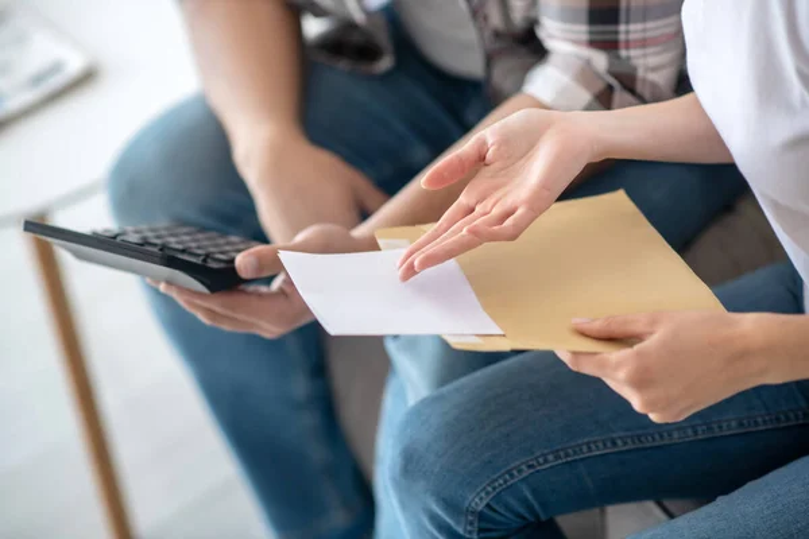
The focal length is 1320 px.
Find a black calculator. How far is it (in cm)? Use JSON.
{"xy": [155, 254], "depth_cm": 103.2}
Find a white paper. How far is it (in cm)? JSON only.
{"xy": [387, 295], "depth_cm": 100.5}
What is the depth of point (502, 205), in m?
0.977
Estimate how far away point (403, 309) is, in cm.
99.4
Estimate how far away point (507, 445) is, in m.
1.054
